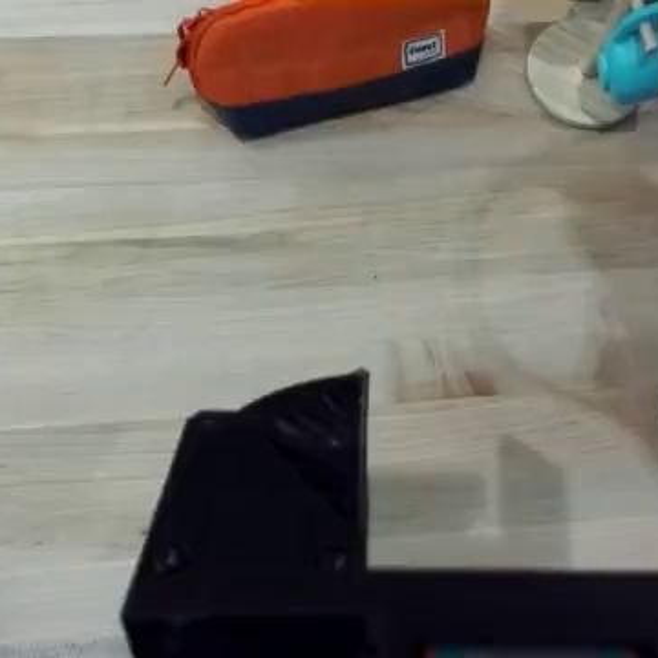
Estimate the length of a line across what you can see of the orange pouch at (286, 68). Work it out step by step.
Real size ≈ 23.2 cm
Edges: (183, 68), (476, 68)
Size in the image = 476 - 183 = 293 px
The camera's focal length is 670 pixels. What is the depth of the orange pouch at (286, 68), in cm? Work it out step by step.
Distance from the camera = focal length × real size / size in the image = 670 × 23.2 / 293 = 53.1 cm
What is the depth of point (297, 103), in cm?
51.4
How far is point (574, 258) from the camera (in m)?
0.520
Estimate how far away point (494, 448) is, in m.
0.477
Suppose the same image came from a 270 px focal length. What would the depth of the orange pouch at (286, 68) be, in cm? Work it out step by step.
Distance from the camera = focal length × real size / size in the image = 270 × 23.2 / 293 = 21.4 cm
